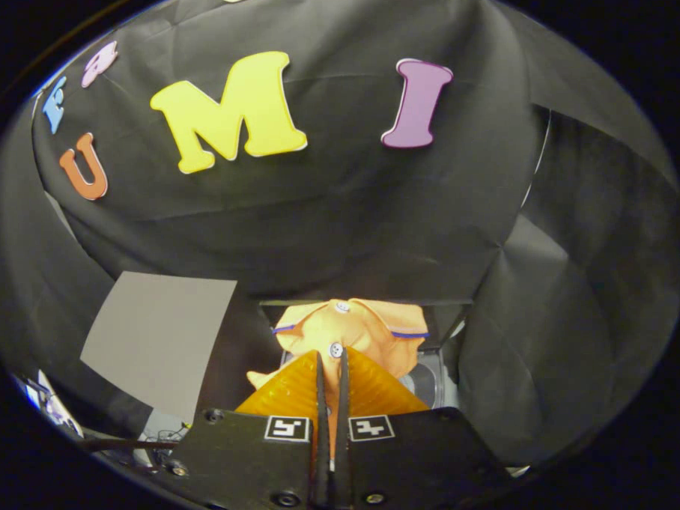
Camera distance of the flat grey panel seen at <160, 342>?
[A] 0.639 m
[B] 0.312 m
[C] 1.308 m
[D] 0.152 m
[B]
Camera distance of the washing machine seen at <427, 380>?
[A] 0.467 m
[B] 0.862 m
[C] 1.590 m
[A]
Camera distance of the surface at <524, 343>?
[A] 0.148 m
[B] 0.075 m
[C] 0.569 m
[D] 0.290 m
[C]
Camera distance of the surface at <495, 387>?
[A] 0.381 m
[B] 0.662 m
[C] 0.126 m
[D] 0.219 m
[B]
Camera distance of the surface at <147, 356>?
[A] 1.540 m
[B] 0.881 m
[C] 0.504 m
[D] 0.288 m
[D]
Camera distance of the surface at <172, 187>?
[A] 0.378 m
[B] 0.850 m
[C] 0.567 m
[C]
